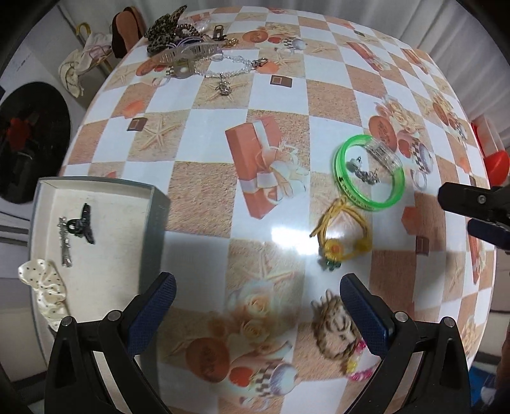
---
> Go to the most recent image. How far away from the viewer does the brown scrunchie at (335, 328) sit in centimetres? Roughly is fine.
Approximately 14 cm.
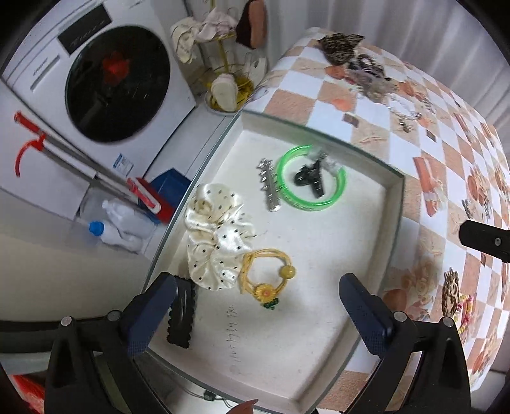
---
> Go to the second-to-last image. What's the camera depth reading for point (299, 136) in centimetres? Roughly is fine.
Approximately 18 cm.
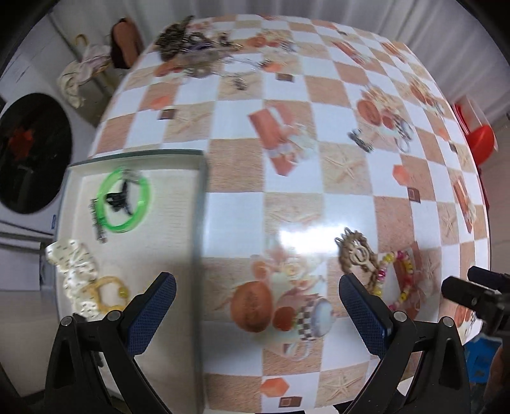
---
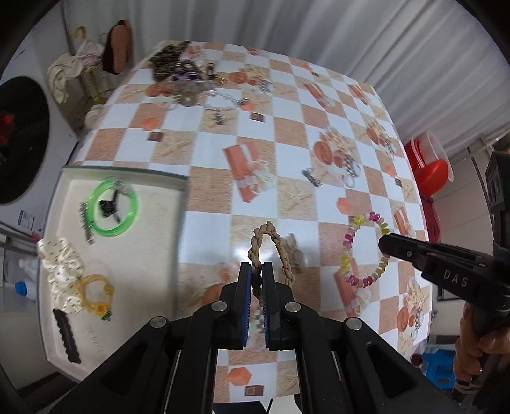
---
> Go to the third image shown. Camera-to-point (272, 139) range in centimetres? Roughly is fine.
Approximately 21 cm.
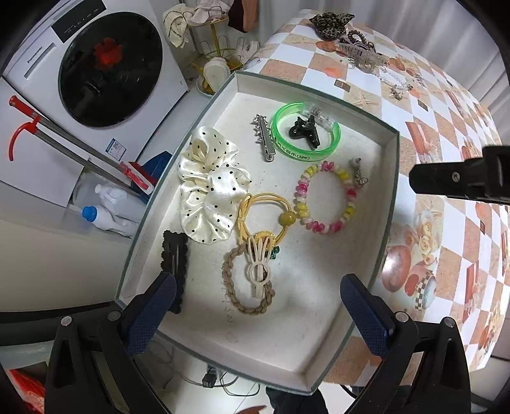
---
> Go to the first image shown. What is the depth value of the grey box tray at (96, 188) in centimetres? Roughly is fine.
Approximately 15 cm.
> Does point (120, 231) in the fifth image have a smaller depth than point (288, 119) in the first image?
No.
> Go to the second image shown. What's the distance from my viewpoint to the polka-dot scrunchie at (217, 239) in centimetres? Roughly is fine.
Approximately 16 cm.
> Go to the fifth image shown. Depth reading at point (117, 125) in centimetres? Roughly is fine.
Approximately 60 cm.
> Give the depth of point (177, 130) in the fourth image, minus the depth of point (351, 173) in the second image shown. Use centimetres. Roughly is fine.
6 cm.
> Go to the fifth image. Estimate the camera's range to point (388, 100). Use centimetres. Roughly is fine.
Approximately 22 cm.
